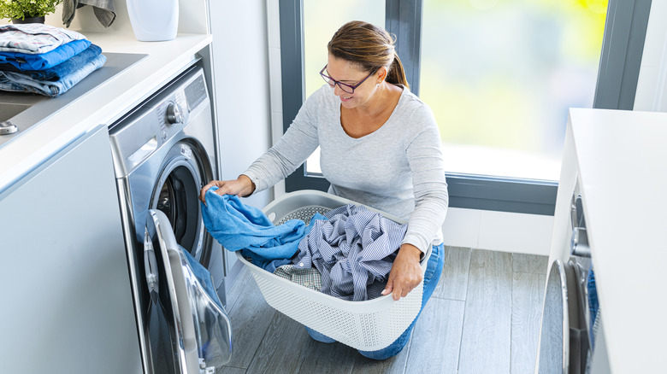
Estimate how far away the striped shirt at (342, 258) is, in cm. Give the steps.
Opposite edges: (367, 208), (328, 295)
Real size ≈ 24.4 cm
Apparent size = √((367 − 328)² + (295 − 208)²) = 95 px
Focal length ≈ 650 px
Distance from the camera = focal length × real size ÷ apparent size = 650 × 24.4 ÷ 95 = 166.9 cm
